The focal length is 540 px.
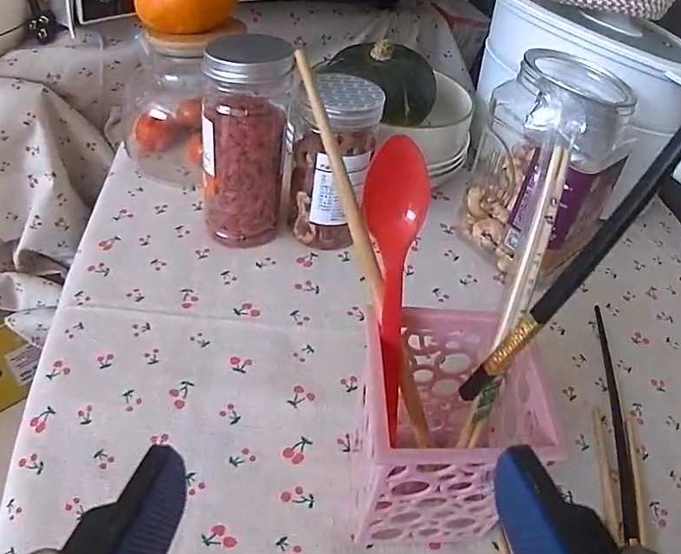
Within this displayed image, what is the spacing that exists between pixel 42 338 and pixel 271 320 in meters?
0.370

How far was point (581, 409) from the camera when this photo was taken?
1.049 feet

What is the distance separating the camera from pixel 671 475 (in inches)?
11.17

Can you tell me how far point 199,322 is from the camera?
1.094ft

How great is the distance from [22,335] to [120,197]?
260 mm

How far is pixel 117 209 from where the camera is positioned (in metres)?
0.407

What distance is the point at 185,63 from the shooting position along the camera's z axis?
37.9 centimetres

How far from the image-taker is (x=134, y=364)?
303mm

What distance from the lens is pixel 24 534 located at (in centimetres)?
21.7

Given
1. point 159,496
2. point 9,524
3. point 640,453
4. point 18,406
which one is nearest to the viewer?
point 159,496

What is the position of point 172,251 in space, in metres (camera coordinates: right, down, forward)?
(-0.122, -0.020, 0.379)

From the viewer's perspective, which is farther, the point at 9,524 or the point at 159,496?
the point at 9,524

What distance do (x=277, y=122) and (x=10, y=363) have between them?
1.517 feet

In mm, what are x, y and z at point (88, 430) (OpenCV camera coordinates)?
(-141, 83, 267)

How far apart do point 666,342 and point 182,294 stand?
1.221 feet

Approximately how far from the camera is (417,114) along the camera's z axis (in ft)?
1.409

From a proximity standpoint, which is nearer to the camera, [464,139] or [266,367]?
[266,367]

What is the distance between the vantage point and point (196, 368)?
0.308 meters

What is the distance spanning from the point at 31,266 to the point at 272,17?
38.2 cm

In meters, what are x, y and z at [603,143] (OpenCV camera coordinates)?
(0.175, -0.092, 0.322)

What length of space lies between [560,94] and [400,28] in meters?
0.381

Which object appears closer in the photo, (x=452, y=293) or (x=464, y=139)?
(x=452, y=293)

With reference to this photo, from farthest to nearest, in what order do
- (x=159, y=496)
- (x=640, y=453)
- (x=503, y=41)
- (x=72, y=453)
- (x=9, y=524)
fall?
1. (x=503, y=41)
2. (x=640, y=453)
3. (x=72, y=453)
4. (x=9, y=524)
5. (x=159, y=496)
